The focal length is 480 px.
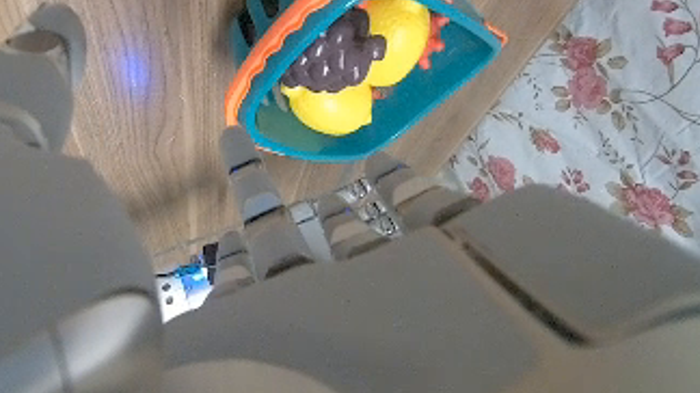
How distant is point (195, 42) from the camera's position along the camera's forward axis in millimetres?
375

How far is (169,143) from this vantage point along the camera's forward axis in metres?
0.48

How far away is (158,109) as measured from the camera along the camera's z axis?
424mm

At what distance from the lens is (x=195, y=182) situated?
0.58m

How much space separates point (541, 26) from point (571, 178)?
24.0cm

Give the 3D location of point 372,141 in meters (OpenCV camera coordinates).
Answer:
(0.018, -0.051, 0.490)

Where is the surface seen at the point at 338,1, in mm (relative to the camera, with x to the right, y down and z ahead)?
(-8, -109, 288)

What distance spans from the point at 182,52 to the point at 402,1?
0.18 meters

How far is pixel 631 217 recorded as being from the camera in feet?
2.56

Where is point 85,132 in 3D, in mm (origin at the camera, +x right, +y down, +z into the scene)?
(-242, -52, 395)

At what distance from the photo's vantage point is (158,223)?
24.62 inches

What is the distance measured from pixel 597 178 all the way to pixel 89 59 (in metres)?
0.72

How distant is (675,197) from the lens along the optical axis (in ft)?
2.36

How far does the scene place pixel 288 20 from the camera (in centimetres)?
29.4

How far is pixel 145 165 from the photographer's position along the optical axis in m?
0.49
